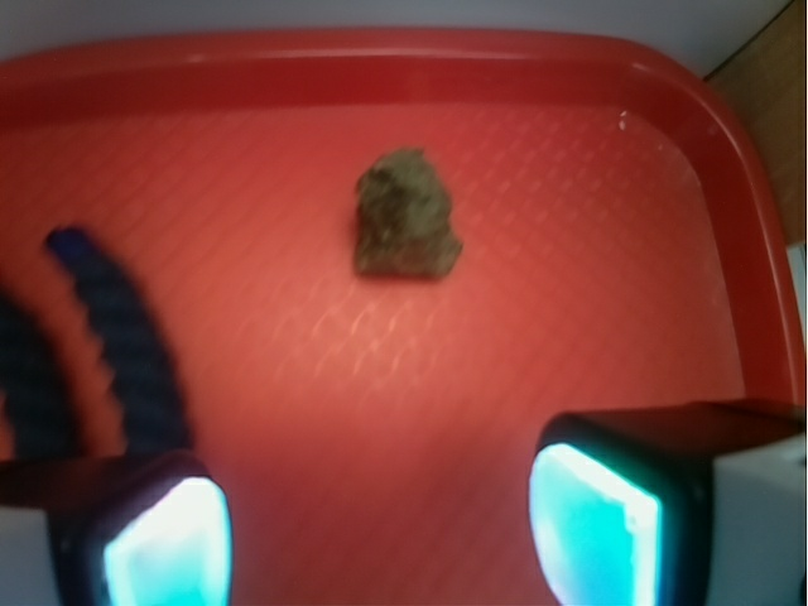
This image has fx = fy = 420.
In this image, the depth of the rock is roughly 10.6 cm.
From the image, the width of the rock is estimated at 2.6 cm.
